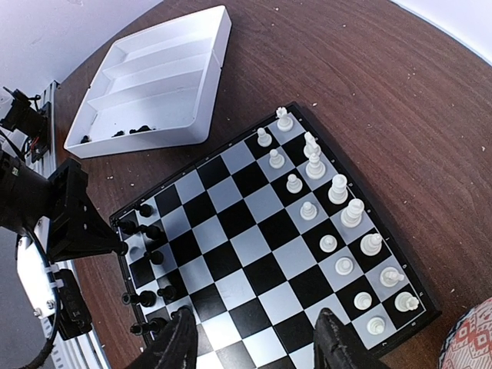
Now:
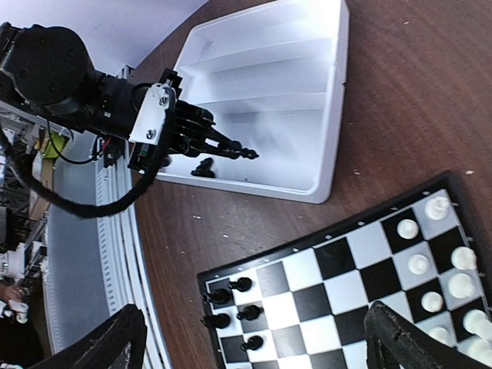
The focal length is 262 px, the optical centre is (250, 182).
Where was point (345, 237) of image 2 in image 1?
[219, 155]
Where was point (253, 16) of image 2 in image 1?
[159, 30]
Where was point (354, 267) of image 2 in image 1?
[229, 174]
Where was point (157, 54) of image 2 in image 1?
[82, 68]
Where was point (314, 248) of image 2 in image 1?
[197, 168]
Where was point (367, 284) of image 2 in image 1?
[239, 184]
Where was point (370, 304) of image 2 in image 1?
[245, 198]
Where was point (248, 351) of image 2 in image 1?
[153, 268]
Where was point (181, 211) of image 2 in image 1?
[97, 177]
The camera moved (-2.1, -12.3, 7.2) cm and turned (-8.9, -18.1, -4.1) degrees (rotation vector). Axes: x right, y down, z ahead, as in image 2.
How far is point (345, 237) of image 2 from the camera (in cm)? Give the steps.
In image 1: (219, 155)
Lens distortion: too large to triangulate
Estimated depth ~ 21.3 cm
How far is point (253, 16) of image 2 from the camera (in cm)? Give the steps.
In image 1: (159, 30)
Lens distortion: too large to triangulate
Estimated depth ~ 34.2 cm
